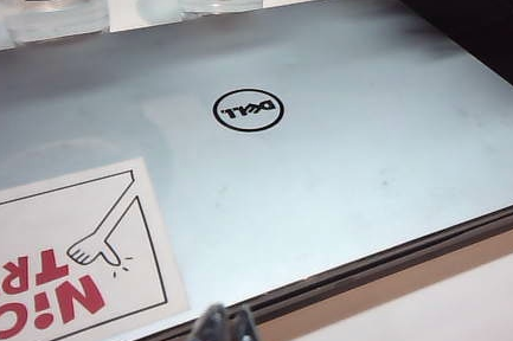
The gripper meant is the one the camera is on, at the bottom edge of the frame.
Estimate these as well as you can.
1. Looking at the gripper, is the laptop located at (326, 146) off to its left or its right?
right
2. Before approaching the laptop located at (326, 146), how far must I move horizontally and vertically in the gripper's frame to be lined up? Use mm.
right: 31 millimeters / down: 73 millimeters
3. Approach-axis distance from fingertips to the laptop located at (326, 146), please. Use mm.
175 millimeters
